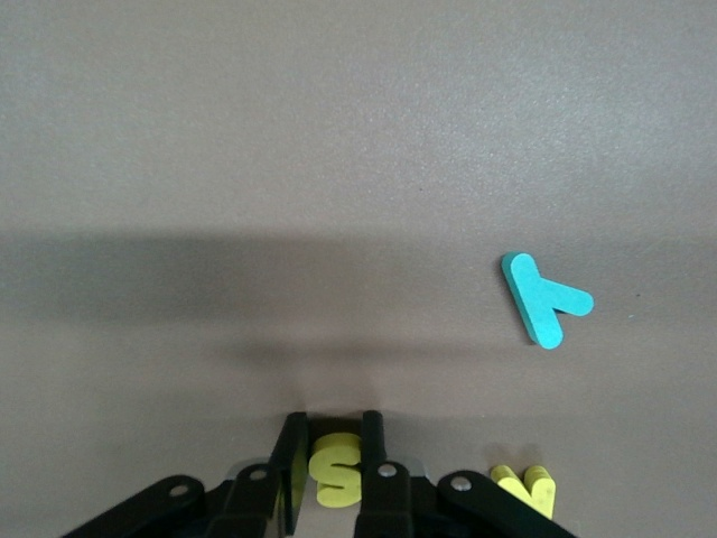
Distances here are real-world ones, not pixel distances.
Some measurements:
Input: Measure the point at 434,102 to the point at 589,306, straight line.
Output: 8.5 cm or so.
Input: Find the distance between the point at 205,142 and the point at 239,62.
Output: 2.7 cm
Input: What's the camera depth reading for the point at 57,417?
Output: 14.9 cm from the camera.
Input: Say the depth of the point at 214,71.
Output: Around 13.3 cm.
